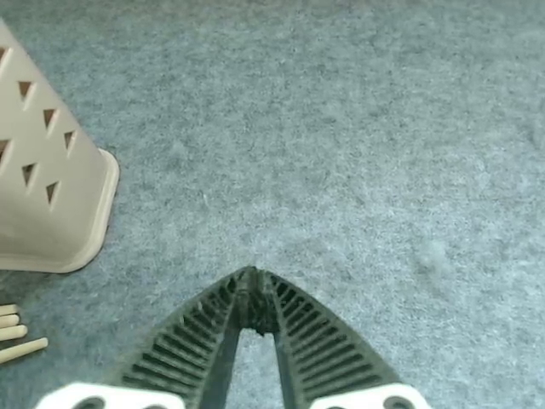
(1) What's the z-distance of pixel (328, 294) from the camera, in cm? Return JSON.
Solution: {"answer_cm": 18.8}
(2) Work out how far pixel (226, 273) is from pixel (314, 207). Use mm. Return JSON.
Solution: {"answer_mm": 58}
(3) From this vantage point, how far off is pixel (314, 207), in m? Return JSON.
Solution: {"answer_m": 0.208}
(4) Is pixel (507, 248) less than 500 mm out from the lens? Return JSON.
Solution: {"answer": true}
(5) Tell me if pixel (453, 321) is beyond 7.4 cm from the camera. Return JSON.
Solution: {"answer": true}
